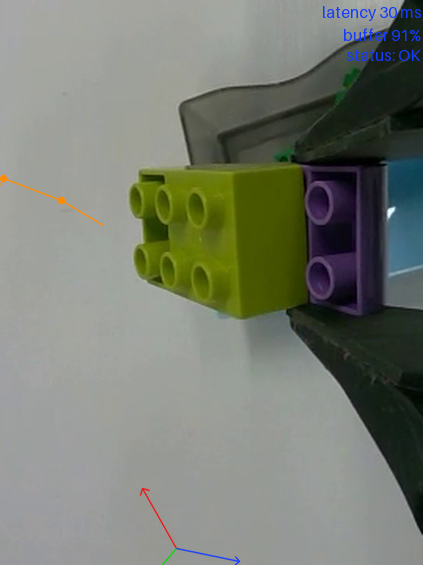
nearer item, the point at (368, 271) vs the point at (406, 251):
the point at (368, 271)
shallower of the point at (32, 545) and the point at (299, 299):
the point at (299, 299)
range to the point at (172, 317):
19.1 inches
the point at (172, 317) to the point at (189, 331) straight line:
0.7 inches
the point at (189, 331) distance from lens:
18.9 inches
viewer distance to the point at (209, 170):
5.3 inches
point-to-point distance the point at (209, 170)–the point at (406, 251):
12.5 inches
